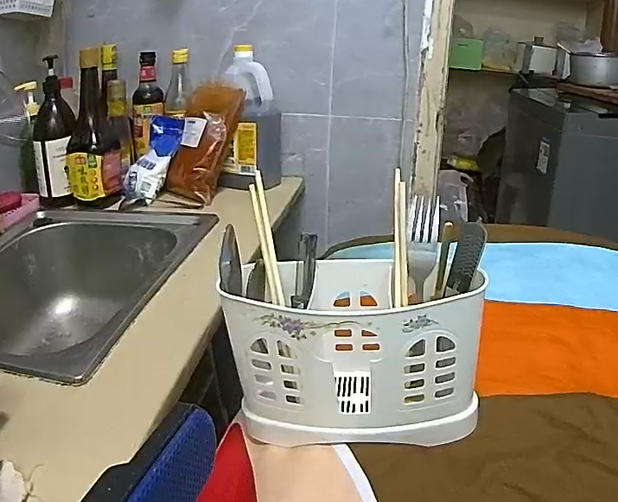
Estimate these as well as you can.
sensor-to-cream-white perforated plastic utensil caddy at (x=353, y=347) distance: 0.344m.
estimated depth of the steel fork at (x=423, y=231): 0.394m.
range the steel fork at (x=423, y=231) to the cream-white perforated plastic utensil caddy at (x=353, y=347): 0.109m.
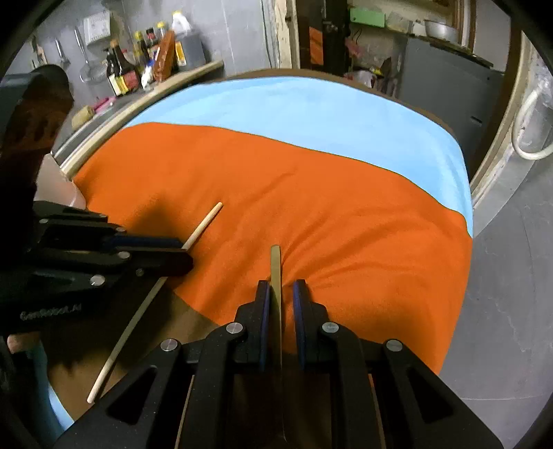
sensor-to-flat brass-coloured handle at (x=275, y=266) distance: 0.124m.
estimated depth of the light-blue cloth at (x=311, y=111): 0.205m.
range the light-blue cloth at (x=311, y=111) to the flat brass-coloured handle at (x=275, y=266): 0.179m.
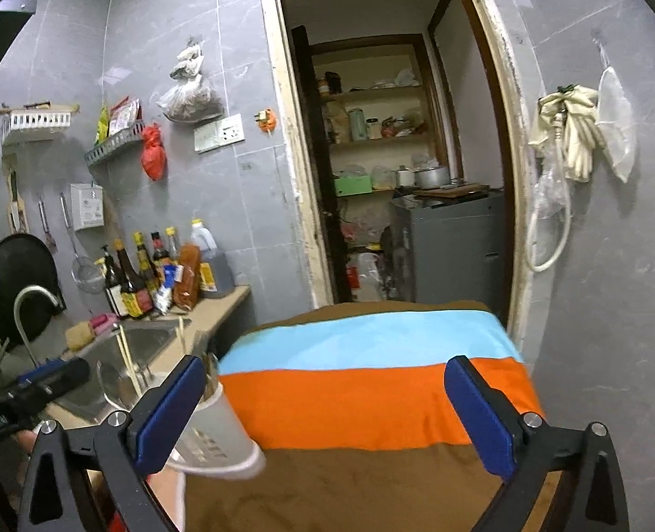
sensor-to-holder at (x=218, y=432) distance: 0.242m.
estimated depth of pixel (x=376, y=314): 0.564m.
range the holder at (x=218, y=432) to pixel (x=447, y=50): 2.047m.
